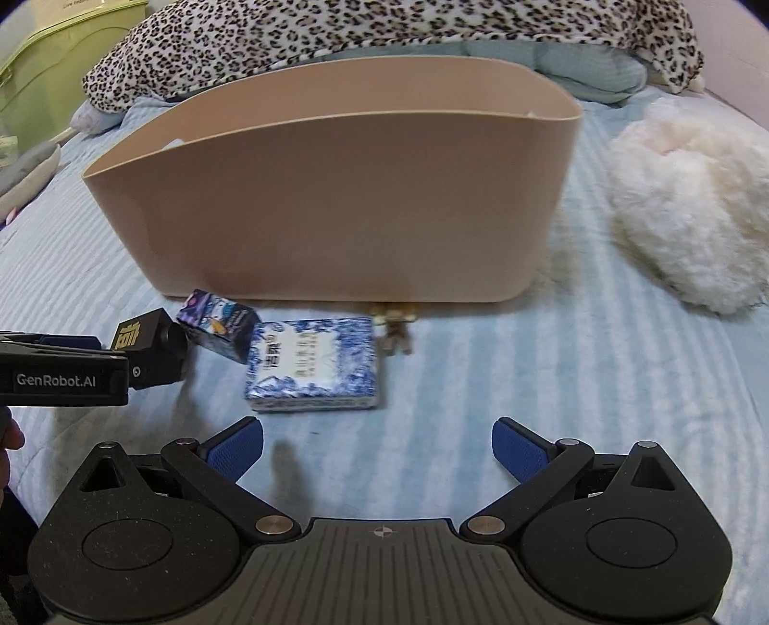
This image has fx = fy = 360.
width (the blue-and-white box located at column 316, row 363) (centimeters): 6.3
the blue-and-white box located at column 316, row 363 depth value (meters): 0.167
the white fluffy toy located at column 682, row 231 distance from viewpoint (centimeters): 16.8
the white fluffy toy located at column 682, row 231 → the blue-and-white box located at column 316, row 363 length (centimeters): 24.3
